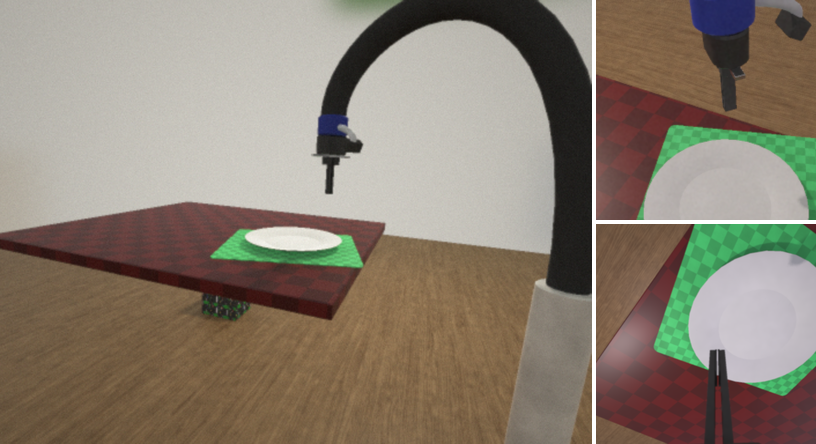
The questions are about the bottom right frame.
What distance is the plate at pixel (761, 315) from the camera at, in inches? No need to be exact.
9 in
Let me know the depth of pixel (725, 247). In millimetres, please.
194 mm
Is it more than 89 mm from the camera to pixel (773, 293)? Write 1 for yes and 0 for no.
1
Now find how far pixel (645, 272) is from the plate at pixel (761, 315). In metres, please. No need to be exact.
1.10 m
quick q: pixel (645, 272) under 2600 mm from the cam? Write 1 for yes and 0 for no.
1
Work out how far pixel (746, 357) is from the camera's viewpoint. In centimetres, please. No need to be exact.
27 cm
